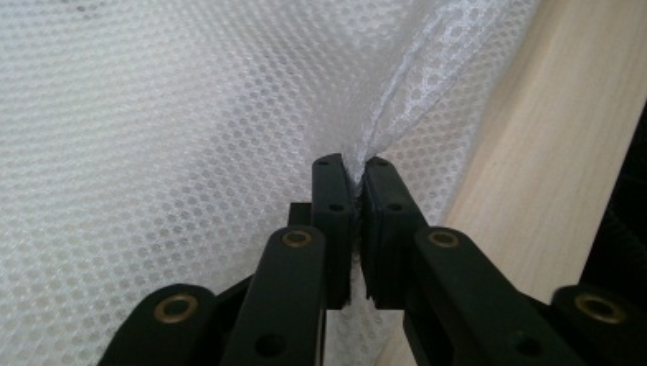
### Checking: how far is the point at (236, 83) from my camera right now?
About 13.1 cm

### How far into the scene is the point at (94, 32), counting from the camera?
About 13.7 cm

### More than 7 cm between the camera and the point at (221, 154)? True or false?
True

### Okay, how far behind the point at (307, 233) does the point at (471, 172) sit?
About 5.7 cm

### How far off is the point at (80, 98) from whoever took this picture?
About 13.3 cm

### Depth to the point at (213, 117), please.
About 12.6 cm

